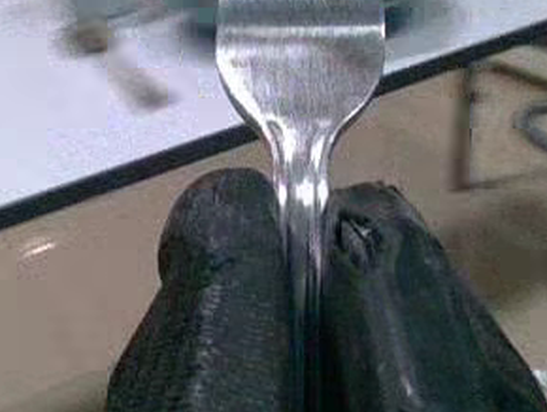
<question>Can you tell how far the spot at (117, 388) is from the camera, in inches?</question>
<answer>2.5</answer>
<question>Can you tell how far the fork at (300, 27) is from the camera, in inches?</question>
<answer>4.7</answer>
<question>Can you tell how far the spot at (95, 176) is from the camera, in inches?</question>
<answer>16.1</answer>
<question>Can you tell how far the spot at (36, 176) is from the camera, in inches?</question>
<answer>16.1</answer>
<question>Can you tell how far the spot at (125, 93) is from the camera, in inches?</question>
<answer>19.3</answer>
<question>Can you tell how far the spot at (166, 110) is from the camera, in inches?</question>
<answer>18.4</answer>
